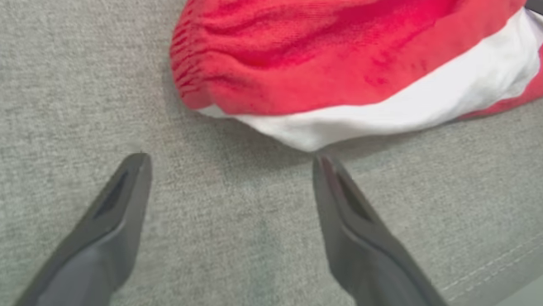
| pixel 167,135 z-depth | 11.9 centimeters. |
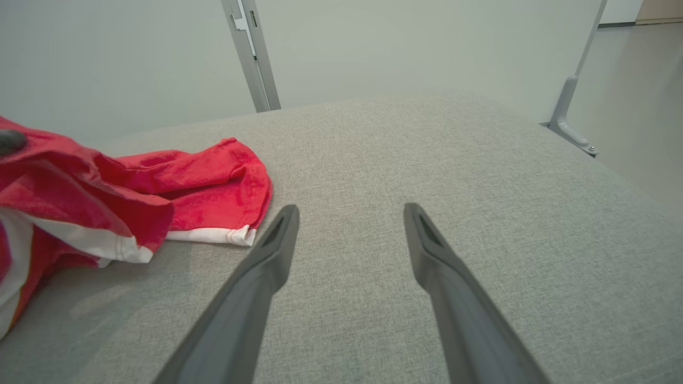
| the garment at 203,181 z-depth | 25.3 centimeters. |
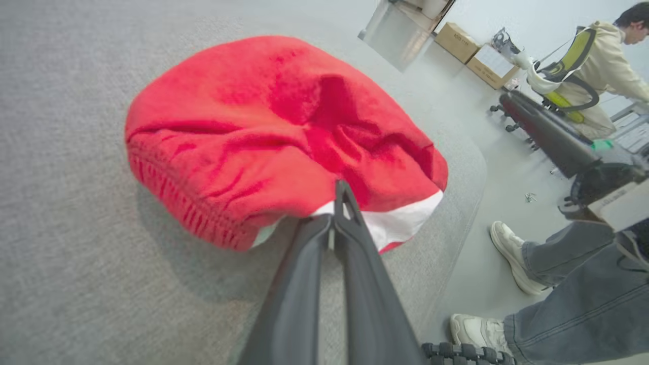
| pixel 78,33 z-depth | 18.1 centimeters. |
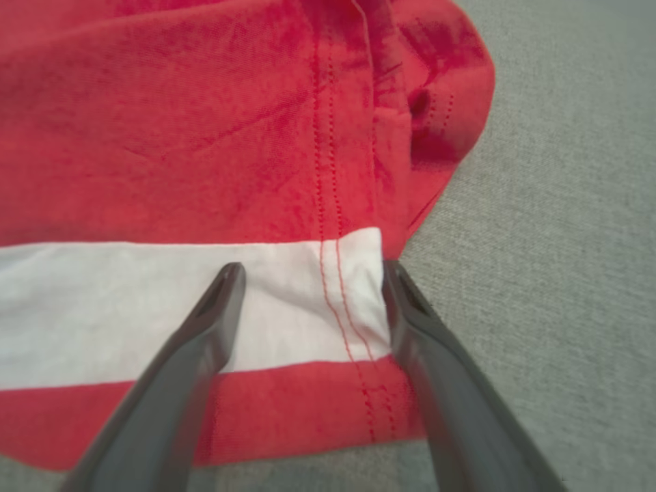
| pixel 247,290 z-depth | 9.8 centimeters. |
